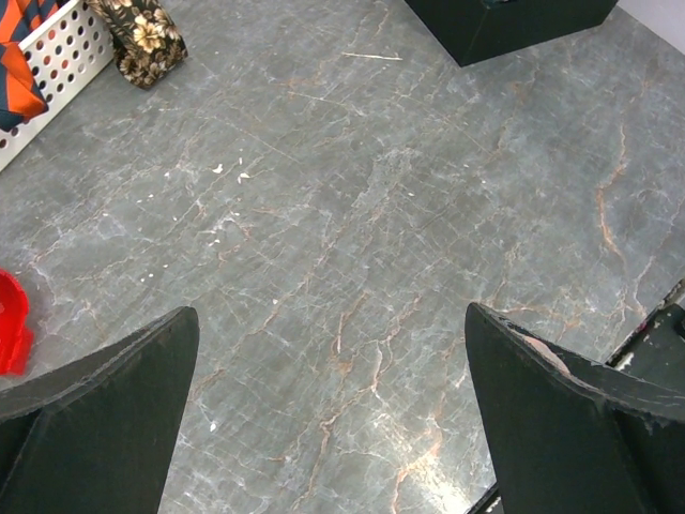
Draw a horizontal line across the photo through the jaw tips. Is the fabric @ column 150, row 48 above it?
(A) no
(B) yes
B
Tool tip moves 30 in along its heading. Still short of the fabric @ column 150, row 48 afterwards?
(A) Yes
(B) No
B
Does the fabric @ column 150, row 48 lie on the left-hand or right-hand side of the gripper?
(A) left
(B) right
A
